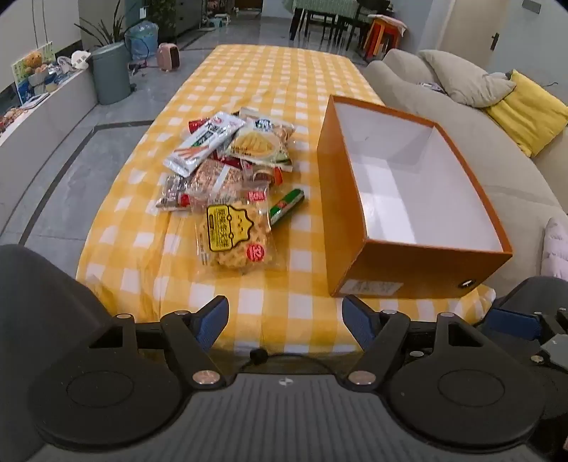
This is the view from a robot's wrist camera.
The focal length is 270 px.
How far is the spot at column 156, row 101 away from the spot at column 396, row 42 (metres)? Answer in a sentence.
The 3D distance between the spot at column 156, row 101 and the spot at column 396, row 42 comes to 2.502 m.

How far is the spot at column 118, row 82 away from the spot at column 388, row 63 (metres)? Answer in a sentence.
The 3D distance between the spot at column 118, row 82 and the spot at column 388, row 63 comes to 1.609 m.

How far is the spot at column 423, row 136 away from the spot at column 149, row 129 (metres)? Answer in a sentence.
The 3D distance between the spot at column 423, row 136 and the spot at column 149, row 129 comes to 0.556 m.

